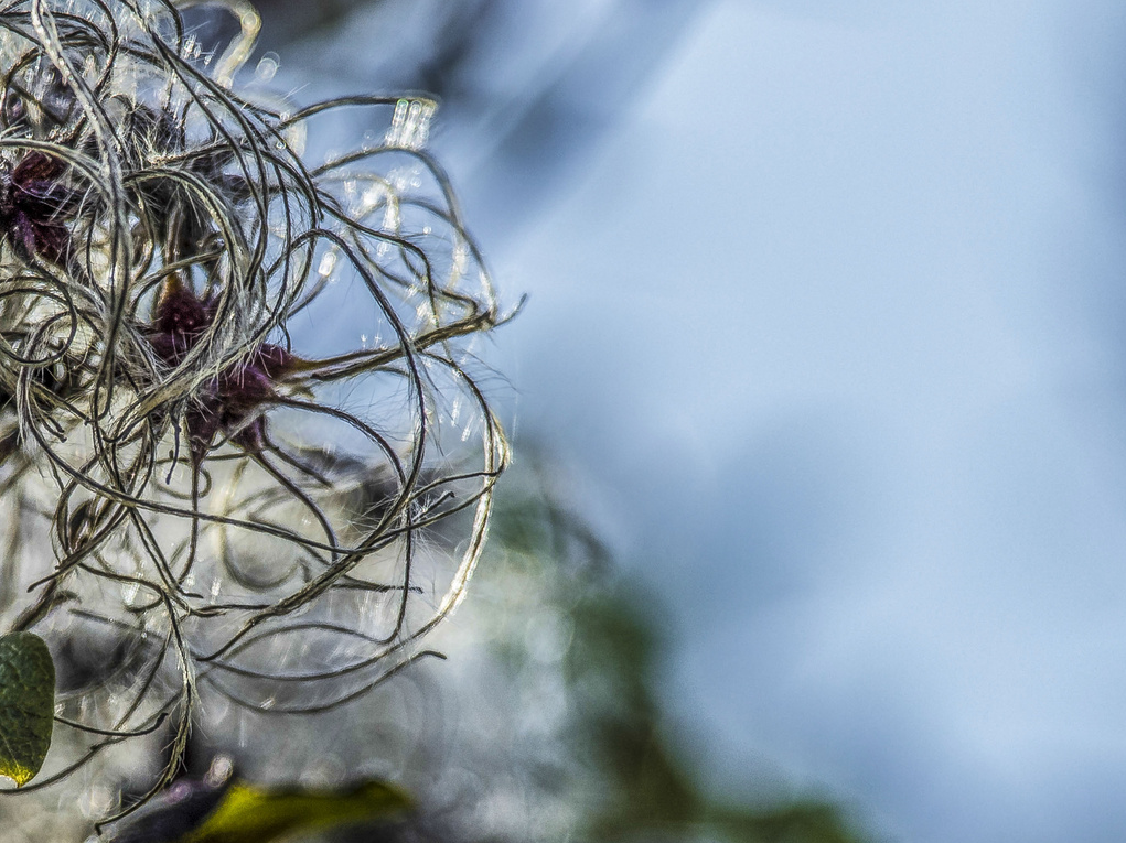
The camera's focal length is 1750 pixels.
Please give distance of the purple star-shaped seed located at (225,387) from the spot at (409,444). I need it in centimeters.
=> 1.4 cm.
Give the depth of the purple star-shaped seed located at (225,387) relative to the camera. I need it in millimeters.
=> 97 mm.
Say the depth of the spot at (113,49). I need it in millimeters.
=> 98 mm.
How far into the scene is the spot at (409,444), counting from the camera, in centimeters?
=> 10.6 cm.
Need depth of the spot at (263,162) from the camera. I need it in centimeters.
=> 10.0 cm.
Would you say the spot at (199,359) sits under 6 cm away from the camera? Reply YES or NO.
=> NO.
